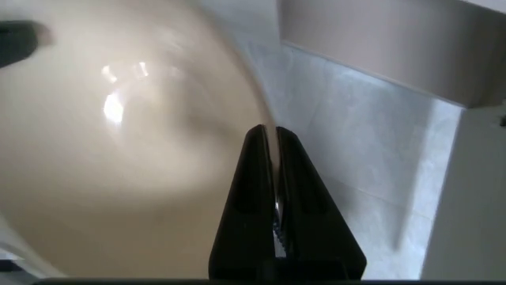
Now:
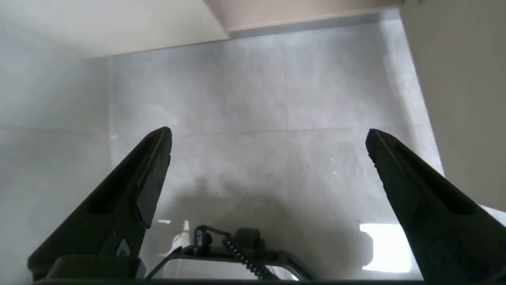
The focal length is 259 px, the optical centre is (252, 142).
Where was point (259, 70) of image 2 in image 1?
[292, 87]
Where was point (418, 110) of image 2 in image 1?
[424, 200]
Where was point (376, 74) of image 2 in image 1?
[404, 147]
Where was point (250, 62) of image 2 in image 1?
[286, 75]
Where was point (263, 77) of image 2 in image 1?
[292, 97]
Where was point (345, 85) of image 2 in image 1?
[369, 143]
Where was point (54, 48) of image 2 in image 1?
out of view
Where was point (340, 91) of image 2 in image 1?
[361, 147]
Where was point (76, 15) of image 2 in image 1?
out of view
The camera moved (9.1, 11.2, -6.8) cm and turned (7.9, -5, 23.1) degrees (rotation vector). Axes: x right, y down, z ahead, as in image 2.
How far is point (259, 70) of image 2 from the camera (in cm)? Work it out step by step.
Same point in image 1: (292, 87)
Lens distortion: small
With the camera's turn undone = (292, 87) rotated by (-7.9, 5, -23.1) degrees = (296, 107)
Parallax in x = 296 - 259 = 37 px
Pixels from centre = 296 - 252 = 44 px
Depth = (focal length * move right - pixels from centre * move ahead) / parallax = (259 * 9.1 - 44 * (-6.8)) / 37 = (2356.9 - (-299.2)) / 37 = 2656.1 / 37 = 71.8 cm
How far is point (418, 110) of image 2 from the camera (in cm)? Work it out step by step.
Same point in image 1: (424, 200)
Lens distortion: small
With the camera's turn undone = (424, 200) rotated by (-7.9, 5, -23.1) degrees = (480, 158)
Parallax in x = 480 - 418 = 62 px
Pixels from centre = 480 - 252 = 228 px
Depth = (focal length * move right - pixels from centre * move ahead) / parallax = (259 * 9.1 - 228 * (-6.8)) / 62 = (2356.9 - (-1550.4)) / 62 = 3907.3 / 62 = 63.0 cm
